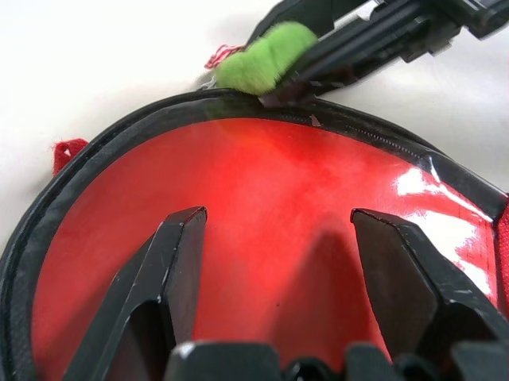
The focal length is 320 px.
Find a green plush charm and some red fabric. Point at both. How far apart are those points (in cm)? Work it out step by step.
Green plush charm: at (253, 71), depth ≈ 12.3 cm
Red fabric: at (66, 150), depth ≈ 11.8 cm
Gap in the image plane ≈ 7.8 cm
Depth gap = 12.3 − 11.8 = 0.5 cm
Total distance = √(gap in the image plane² + depth gap²) = √(7.8² + 0.5²) = 7.8 cm
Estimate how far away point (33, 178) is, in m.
0.118
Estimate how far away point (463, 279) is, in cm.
6.4
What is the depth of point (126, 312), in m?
0.056
